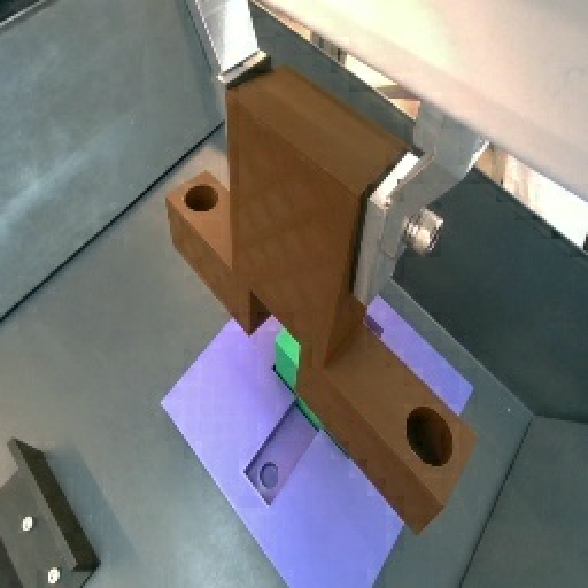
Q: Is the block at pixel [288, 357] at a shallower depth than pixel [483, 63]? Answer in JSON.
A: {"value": false}
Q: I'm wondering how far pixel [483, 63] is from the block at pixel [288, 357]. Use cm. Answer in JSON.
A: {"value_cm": 27.6}
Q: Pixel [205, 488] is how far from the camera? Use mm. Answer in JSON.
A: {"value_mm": 382}
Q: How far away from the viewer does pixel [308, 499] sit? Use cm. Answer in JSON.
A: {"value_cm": 32.9}
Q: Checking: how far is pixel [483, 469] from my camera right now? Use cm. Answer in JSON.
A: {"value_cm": 39.4}
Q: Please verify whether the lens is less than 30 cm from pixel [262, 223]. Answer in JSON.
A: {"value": true}
